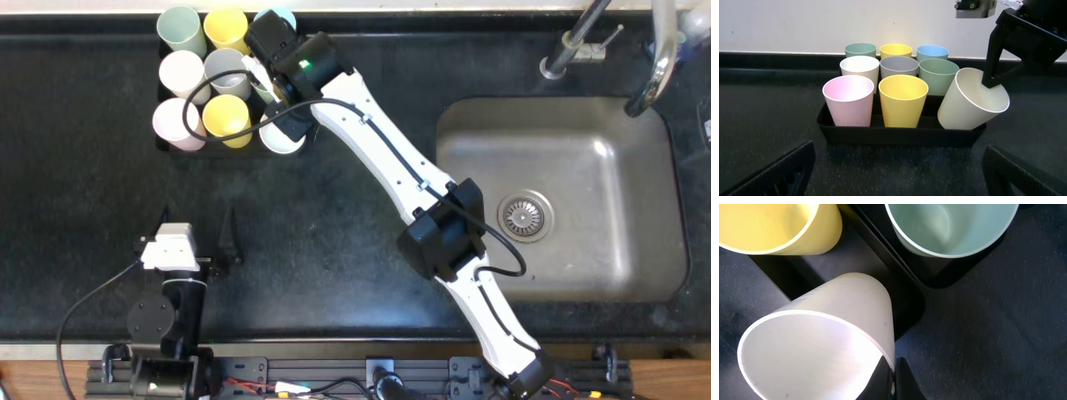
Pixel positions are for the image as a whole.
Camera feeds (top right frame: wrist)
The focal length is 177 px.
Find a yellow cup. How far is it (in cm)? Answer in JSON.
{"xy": [902, 100], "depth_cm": 23.8}
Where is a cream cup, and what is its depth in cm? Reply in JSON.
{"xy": [972, 106], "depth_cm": 22.5}
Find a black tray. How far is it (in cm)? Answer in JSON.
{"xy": [898, 135], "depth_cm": 26.6}
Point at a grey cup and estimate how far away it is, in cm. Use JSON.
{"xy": [899, 66], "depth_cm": 38.0}
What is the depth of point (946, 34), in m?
0.449
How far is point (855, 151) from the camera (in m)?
0.276
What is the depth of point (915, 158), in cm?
26.7
